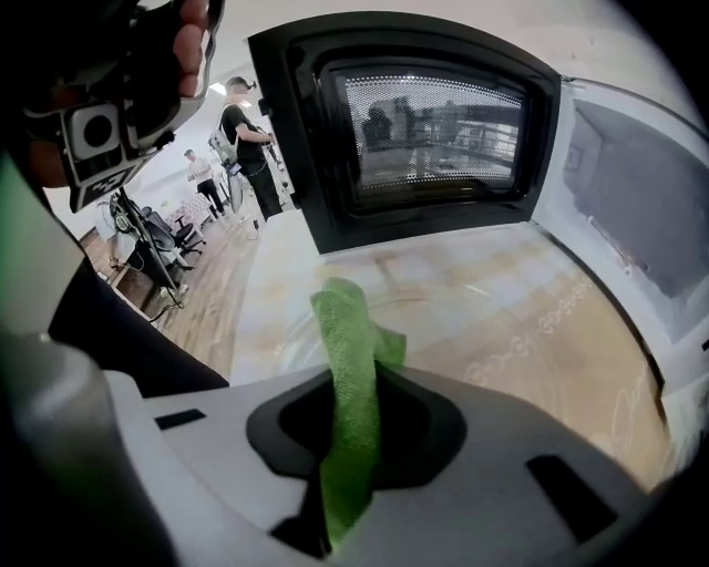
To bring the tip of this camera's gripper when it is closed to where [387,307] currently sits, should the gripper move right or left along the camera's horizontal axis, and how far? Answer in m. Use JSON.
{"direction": "right", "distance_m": 0.036}

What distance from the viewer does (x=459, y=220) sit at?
0.192m

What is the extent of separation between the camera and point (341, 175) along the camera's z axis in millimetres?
150

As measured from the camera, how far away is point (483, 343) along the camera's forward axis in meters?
0.117

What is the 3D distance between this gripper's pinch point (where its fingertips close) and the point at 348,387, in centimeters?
2.3

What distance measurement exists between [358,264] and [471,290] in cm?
13.2

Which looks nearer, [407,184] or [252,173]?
[407,184]

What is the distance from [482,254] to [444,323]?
0.397 ft

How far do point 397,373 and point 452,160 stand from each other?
0.218 m

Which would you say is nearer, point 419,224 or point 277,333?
point 277,333

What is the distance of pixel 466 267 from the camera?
0.176 m

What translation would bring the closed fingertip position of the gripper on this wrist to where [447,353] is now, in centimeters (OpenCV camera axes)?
(7.9, 0.5, 1.3)

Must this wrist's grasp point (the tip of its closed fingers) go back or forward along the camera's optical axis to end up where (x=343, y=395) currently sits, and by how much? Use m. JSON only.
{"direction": "back", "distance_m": 0.024}

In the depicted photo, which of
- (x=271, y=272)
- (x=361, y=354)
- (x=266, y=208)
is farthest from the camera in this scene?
(x=266, y=208)

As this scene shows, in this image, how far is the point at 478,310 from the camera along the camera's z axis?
0.454 ft

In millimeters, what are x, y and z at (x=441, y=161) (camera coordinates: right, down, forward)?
(94, -134, 153)

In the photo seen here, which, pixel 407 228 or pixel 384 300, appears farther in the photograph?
pixel 407 228

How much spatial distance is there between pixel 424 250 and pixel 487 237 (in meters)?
0.107

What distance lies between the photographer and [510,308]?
132 mm

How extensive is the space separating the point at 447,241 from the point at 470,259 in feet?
0.137

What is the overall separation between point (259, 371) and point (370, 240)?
0.604 ft

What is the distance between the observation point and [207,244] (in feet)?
7.581

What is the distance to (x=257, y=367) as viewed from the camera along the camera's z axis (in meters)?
0.134

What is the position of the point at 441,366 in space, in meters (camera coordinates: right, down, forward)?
(0.065, 0.066, 0.114)

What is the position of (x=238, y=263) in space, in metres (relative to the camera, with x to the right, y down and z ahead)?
(-1.369, -0.212, 1.700)

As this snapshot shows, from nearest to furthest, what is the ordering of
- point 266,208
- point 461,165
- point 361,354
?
point 361,354 → point 461,165 → point 266,208

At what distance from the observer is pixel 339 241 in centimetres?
19.8
